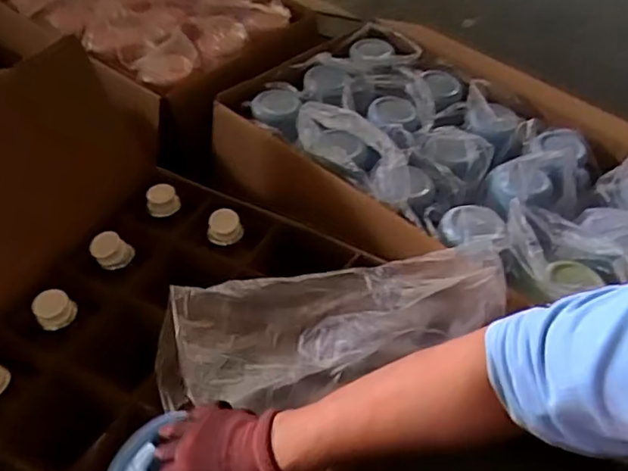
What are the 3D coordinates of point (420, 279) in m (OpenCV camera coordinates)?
(0.135, 0.056, 0.745)

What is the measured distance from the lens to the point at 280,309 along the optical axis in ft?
2.33

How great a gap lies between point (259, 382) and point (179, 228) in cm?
32.3

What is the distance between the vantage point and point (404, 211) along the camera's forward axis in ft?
2.70

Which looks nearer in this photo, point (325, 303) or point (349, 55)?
point (325, 303)

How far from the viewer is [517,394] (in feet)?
1.20

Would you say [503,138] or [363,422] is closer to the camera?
[363,422]

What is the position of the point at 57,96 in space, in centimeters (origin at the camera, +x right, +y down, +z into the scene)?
(-36.6, -19.8, 83.7)

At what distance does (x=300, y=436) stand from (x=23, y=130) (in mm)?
646

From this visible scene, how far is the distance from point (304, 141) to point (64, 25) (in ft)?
1.81

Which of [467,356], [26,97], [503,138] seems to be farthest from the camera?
[503,138]

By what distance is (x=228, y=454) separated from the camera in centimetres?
48.2

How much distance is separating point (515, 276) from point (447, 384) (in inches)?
16.73

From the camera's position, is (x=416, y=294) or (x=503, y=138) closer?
(x=416, y=294)

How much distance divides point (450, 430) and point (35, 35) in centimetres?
111.7

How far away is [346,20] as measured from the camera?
1353 millimetres

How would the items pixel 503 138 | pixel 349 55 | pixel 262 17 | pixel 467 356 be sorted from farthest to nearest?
pixel 262 17
pixel 349 55
pixel 503 138
pixel 467 356

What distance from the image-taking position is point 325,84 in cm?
101.9

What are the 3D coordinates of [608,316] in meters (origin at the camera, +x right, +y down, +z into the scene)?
(0.159, 0.044, 0.317)

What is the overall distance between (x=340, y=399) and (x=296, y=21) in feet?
2.95

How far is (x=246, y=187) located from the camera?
1028 mm

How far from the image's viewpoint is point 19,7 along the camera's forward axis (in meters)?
1.15

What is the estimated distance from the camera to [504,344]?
0.38 meters
